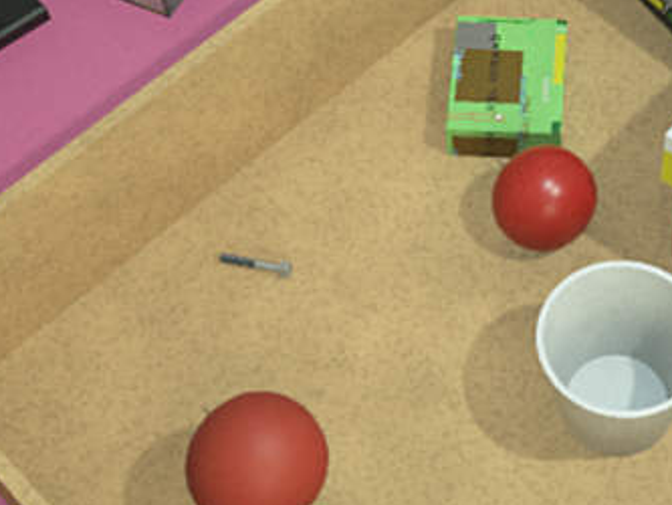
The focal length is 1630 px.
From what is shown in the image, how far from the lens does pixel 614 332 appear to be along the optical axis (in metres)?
0.886

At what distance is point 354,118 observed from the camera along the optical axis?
1.004 meters

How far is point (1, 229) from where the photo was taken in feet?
2.837

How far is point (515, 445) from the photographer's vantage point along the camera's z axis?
34.94 inches

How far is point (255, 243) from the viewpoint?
3.172 feet

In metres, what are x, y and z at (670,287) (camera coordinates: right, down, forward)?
(0.173, 0.019, 0.838)

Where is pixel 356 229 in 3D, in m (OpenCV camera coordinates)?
(0.012, -0.014, 0.965)

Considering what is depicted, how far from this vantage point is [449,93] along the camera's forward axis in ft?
3.301

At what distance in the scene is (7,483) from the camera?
78.0cm

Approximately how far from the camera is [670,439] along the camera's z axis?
0.879 metres

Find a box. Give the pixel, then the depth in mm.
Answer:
(505,85), 968 mm
